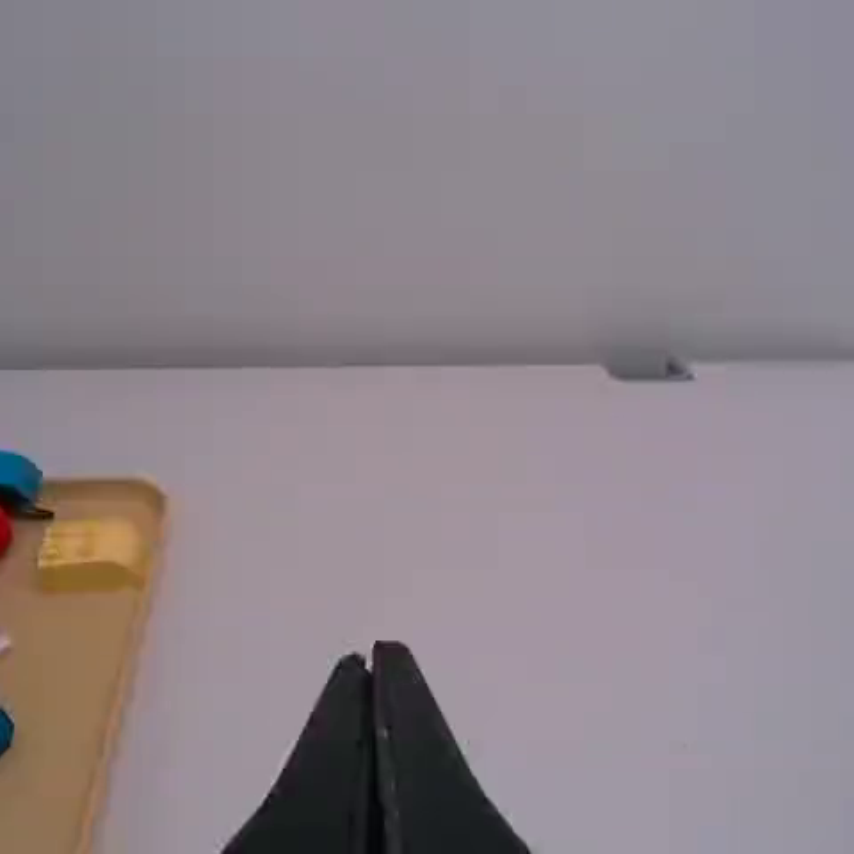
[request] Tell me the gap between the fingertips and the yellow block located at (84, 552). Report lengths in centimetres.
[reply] approx. 29.8 centimetres
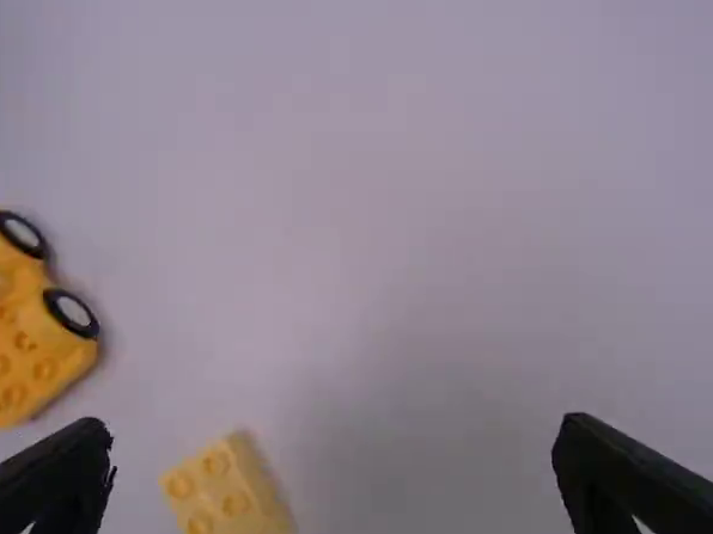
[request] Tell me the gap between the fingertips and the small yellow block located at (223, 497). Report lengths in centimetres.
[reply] approx. 10.9 centimetres
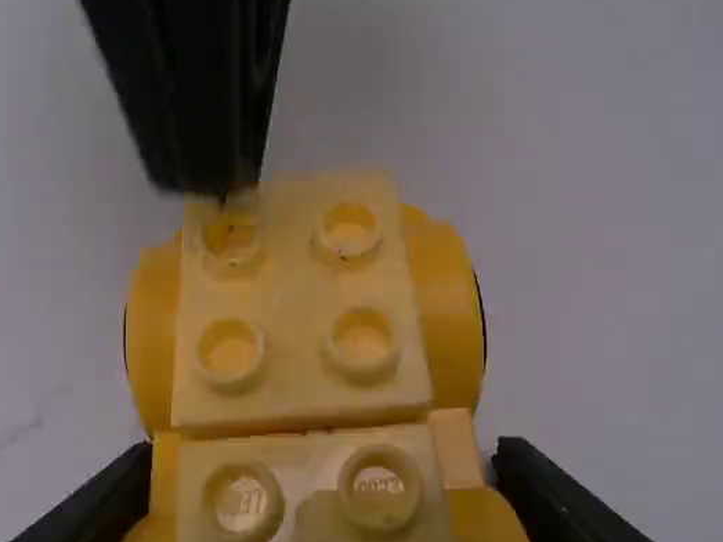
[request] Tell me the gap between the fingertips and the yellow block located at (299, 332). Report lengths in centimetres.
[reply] approx. 3.8 centimetres
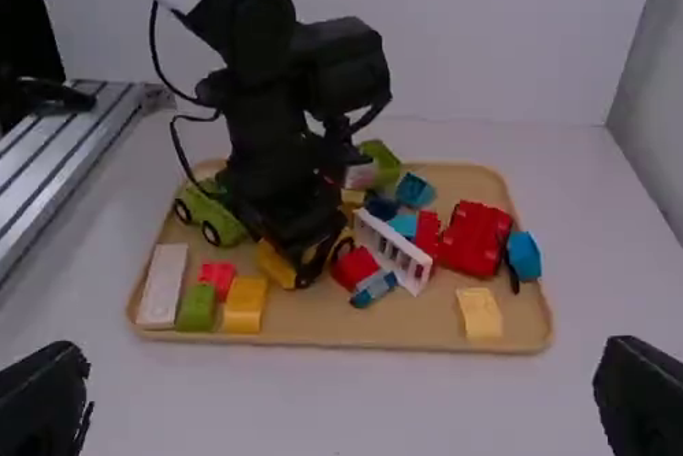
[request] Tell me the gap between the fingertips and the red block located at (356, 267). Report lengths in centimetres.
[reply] approx. 40.9 centimetres
